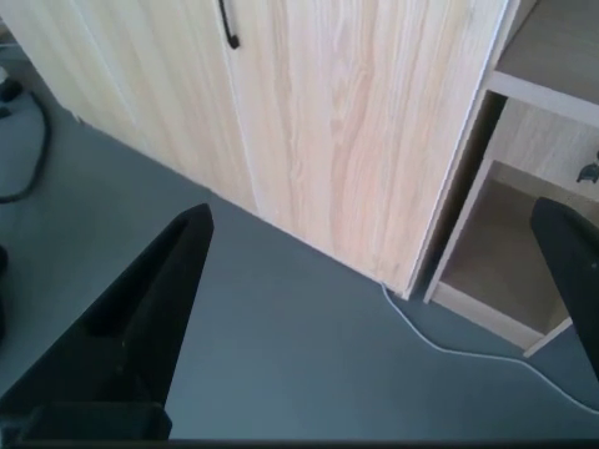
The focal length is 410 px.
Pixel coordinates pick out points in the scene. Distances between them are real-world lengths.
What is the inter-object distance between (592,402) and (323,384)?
0.65 meters

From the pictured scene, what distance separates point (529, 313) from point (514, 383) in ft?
0.61

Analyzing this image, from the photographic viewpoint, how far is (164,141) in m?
1.14

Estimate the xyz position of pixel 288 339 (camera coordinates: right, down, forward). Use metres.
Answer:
(-0.023, 0.289, 1.031)

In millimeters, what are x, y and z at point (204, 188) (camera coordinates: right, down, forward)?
(-283, -104, 1286)

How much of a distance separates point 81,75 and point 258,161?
56.4cm

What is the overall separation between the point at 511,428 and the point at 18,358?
1163mm

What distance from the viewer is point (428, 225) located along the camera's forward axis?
0.78 metres

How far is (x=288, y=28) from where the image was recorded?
0.64 metres

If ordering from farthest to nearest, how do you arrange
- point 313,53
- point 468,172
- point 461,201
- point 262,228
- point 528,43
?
point 262,228 → point 461,201 → point 468,172 → point 313,53 → point 528,43

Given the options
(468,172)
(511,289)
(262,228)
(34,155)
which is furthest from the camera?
(34,155)

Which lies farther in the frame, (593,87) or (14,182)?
(14,182)

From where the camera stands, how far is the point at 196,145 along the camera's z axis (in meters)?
1.05

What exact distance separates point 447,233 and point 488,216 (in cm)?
23.4

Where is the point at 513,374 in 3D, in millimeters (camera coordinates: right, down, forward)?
(529, 372, 975)

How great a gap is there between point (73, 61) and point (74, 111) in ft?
0.83

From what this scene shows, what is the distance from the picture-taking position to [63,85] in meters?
1.24

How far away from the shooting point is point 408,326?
1.05m

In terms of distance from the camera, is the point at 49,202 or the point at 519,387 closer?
the point at 519,387

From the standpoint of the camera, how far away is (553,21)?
56.5 centimetres

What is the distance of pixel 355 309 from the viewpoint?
107.5 cm

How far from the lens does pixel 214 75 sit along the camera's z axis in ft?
2.69

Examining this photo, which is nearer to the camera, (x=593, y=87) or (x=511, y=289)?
(x=593, y=87)
